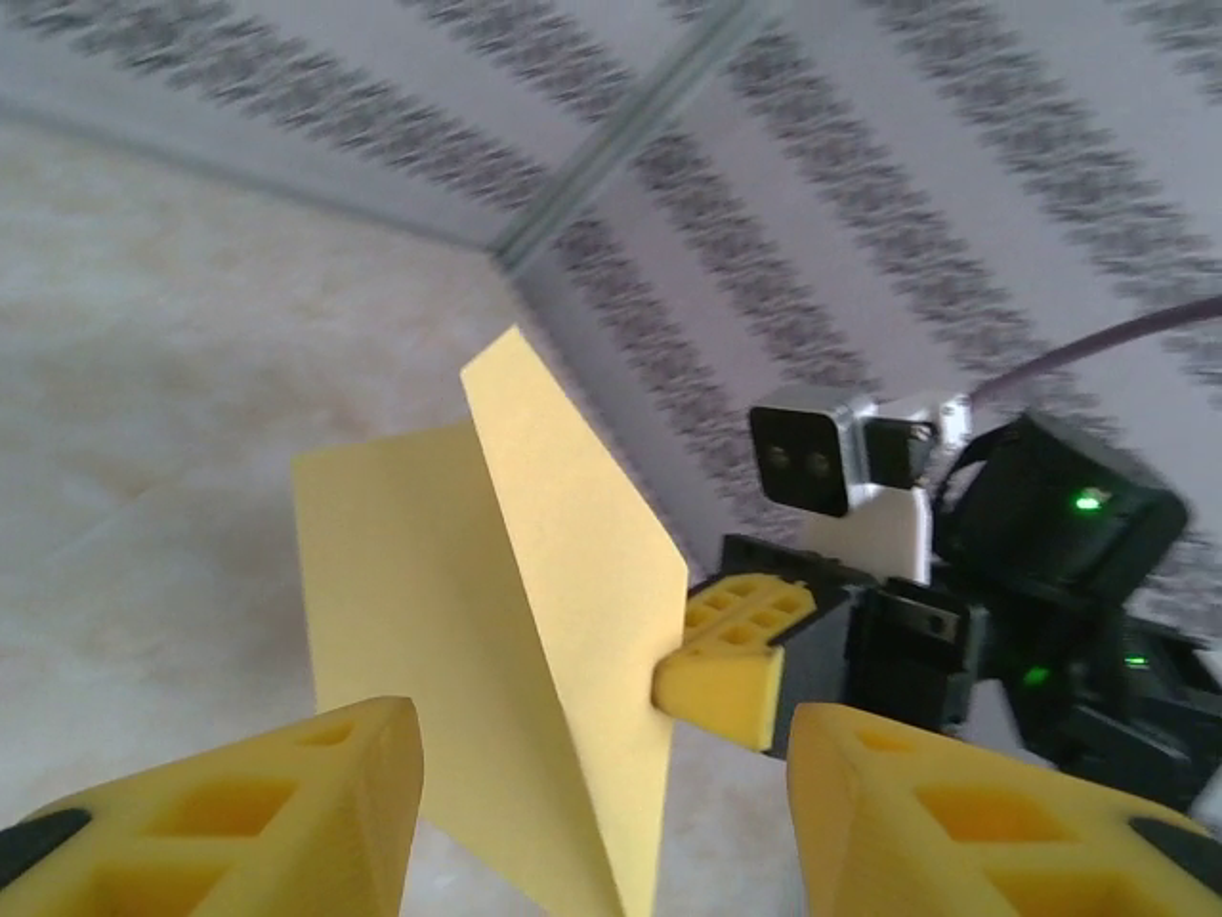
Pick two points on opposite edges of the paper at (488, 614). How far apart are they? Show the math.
True size ≈ 16.2 cm
Endpoints: (364, 444), (659, 846)
Apparent size = √((659 - 364)² + (846 - 444)²) = 499 px
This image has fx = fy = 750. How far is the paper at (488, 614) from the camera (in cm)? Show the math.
Distance from the camera = focal length · true size / apparent size = 750 · 16.2 / 499 = 24.3 cm
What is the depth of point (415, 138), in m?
0.695
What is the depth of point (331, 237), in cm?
62.2
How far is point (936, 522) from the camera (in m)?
0.316
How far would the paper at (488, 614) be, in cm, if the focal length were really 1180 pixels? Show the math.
Distance from the camera = focal length · true size / apparent size = 1180 · 16.2 / 499 = 38.3 cm
